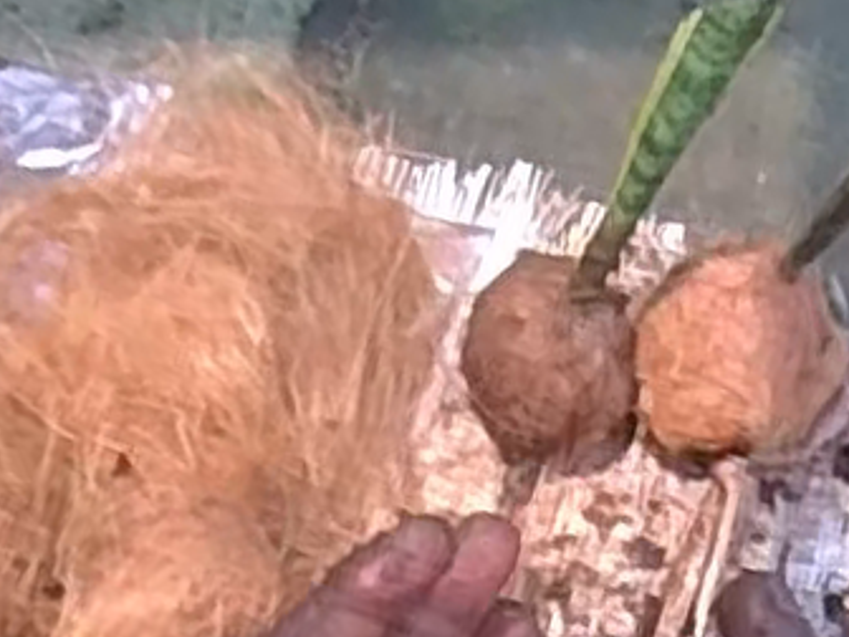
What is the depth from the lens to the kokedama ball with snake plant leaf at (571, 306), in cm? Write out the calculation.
Edges: (698, 5), (536, 469)
True span parallel to the image plane ≈ 20.5 cm
Apparent span = √((698 − 536)² + (469 − 5)²) = 491 px
Focal length ≈ 1660 px
Depth = focal length × true span ÷ apparent span = 1660 × 20.5 ÷ 491 = 69.3 cm
